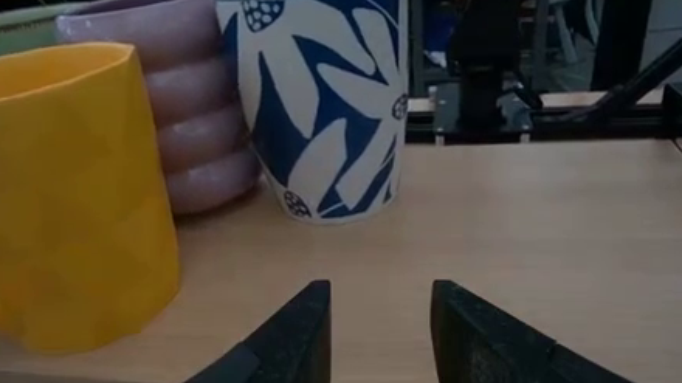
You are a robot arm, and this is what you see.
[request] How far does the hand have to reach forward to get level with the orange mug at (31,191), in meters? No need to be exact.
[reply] Around 0.05 meters to go.
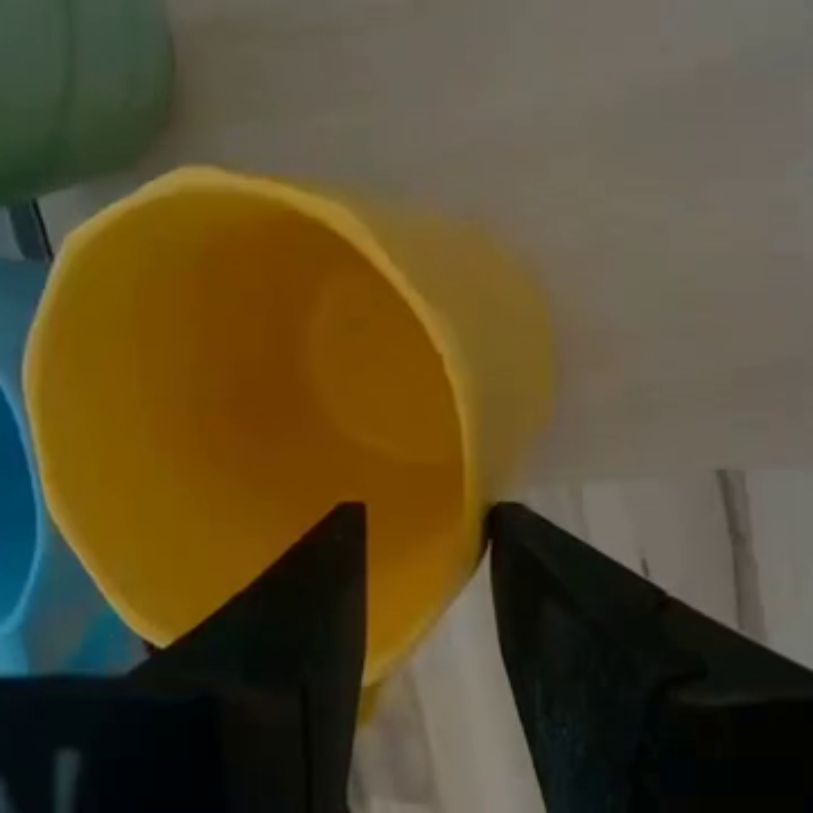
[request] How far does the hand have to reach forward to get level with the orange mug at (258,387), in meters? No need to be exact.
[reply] Around 0.06 meters to go.
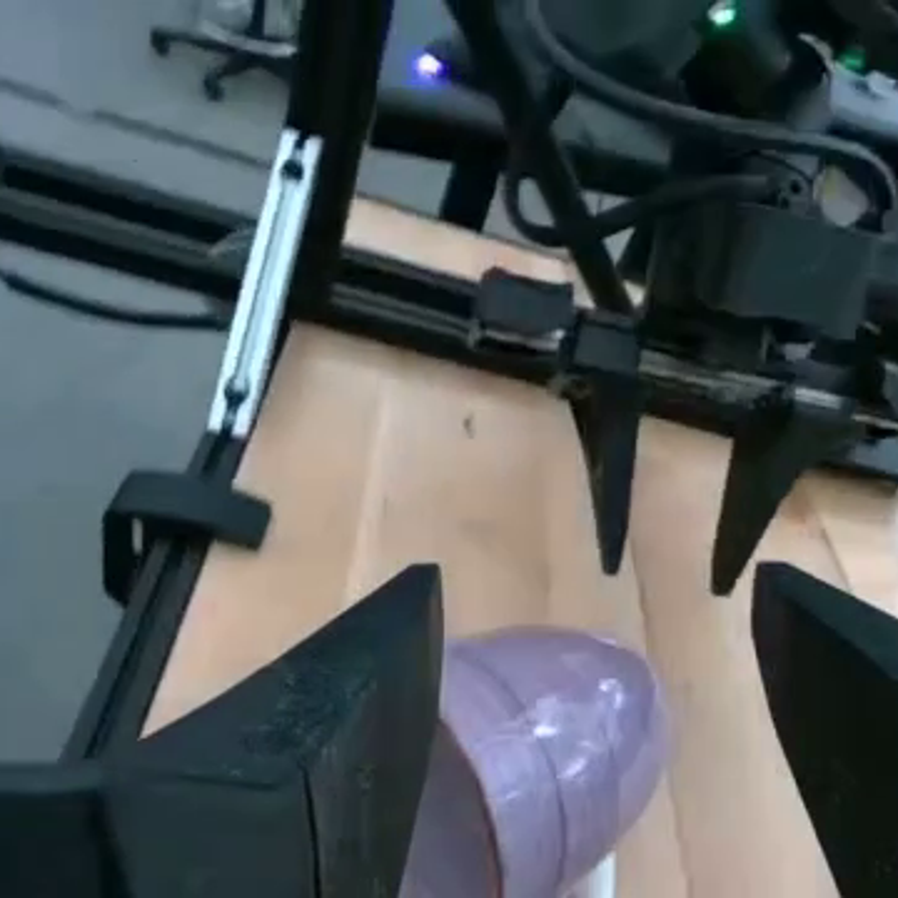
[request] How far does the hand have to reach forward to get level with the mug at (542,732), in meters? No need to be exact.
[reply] Around 0.09 meters to go.
